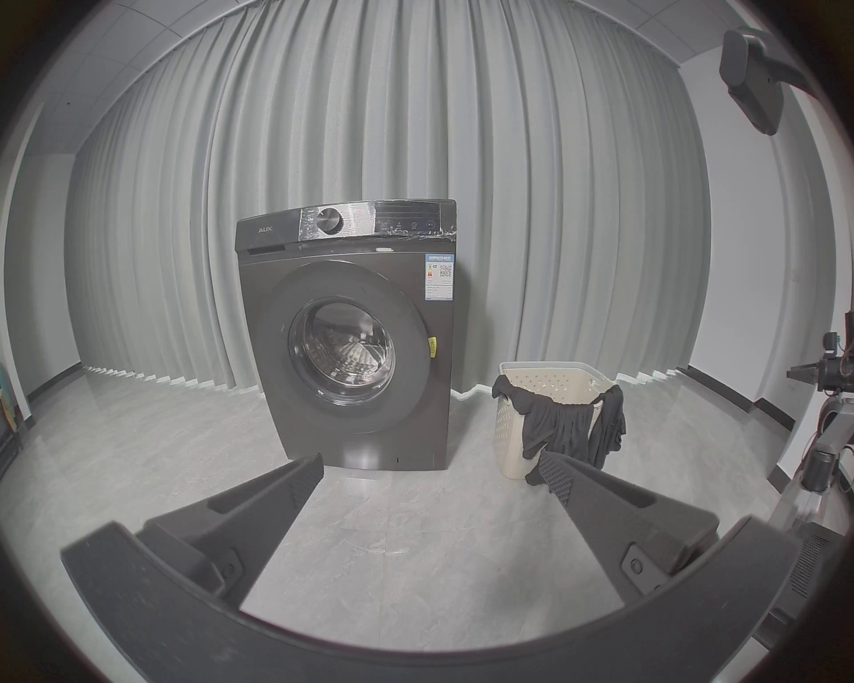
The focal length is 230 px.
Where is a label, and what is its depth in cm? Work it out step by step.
Position in the image: (437, 264)
Opposite edges: (439, 253), (439, 300)
Apparent size = 300 - 253 = 47 px
Real size ~ 11.1 cm
Depth = focal length * real size / apparent size = 230 * 11.1 / 47 = 54.3 cm
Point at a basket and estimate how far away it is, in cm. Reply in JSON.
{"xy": [567, 383], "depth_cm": 82.8}
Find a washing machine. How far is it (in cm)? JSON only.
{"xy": [348, 288], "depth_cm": 50.9}
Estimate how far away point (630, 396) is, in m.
1.14
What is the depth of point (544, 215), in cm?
98.9
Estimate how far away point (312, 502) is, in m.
0.61
